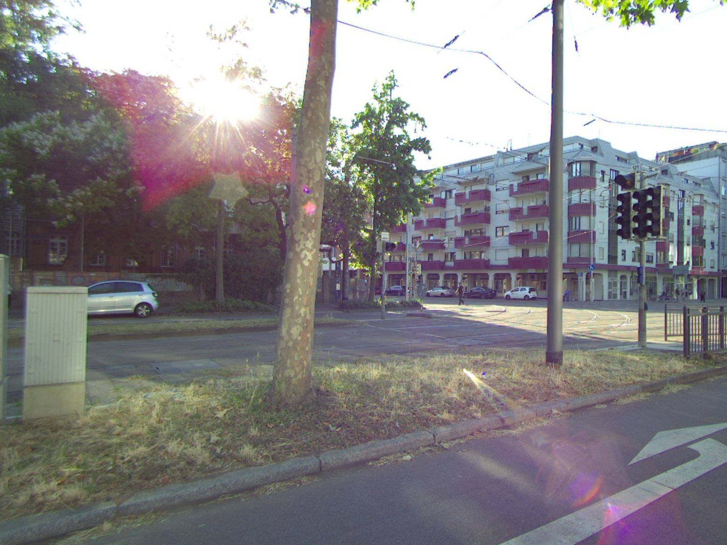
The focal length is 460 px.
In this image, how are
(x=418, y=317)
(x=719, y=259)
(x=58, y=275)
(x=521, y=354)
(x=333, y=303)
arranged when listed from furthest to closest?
(x=719, y=259)
(x=333, y=303)
(x=58, y=275)
(x=418, y=317)
(x=521, y=354)

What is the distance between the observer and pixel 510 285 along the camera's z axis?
5180 cm

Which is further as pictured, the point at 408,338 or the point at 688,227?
the point at 688,227

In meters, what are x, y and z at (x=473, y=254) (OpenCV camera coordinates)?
(14.37, -2.23, 59.02)

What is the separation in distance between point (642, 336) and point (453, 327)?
5520mm

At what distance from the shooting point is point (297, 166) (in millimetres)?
4600

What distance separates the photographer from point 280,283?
462 centimetres

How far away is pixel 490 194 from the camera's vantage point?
56.7 m

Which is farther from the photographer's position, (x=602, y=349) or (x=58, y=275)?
(x=58, y=275)

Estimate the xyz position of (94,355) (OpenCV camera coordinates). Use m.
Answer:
(-5.28, 1.57, 9.32)

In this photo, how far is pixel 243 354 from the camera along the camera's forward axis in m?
9.54

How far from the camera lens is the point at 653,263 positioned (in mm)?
54284

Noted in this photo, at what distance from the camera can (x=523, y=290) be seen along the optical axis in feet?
166

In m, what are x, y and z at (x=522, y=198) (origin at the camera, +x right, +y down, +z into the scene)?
(18.89, -8.42, 53.21)

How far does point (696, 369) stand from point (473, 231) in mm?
52821

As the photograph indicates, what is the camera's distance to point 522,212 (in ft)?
168

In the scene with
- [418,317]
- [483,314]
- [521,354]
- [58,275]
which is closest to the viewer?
[521,354]

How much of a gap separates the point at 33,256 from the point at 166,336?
110 ft

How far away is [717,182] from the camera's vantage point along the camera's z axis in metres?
68.7

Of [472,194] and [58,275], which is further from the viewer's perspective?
[472,194]

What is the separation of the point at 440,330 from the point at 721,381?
8.01 meters

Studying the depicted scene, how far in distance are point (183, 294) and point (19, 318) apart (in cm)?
2326

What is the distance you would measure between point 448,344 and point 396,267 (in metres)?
58.6
